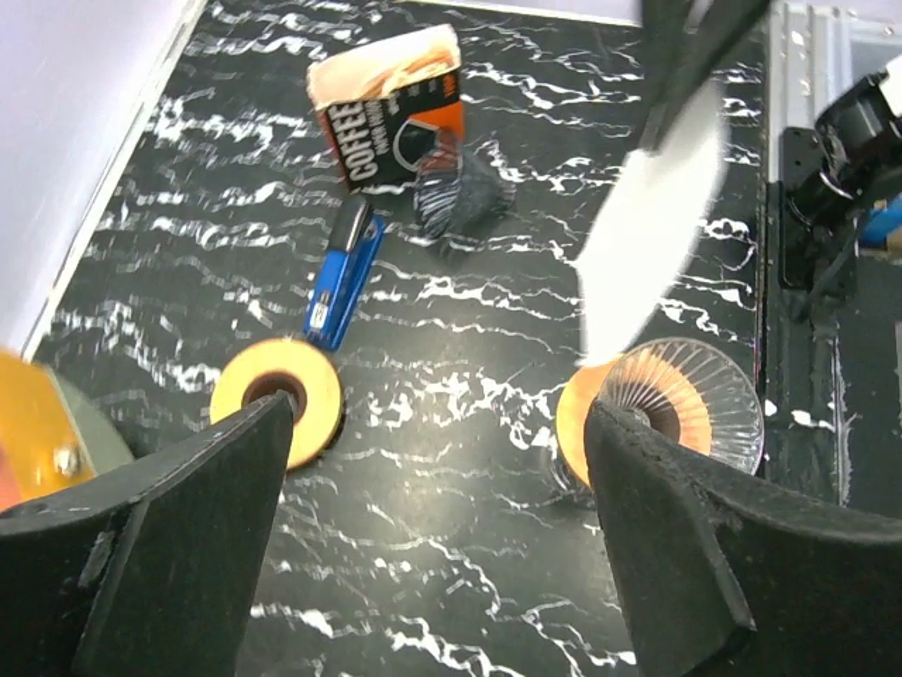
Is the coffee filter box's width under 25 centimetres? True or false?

True.

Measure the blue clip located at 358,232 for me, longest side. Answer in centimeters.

14.5 centimetres.

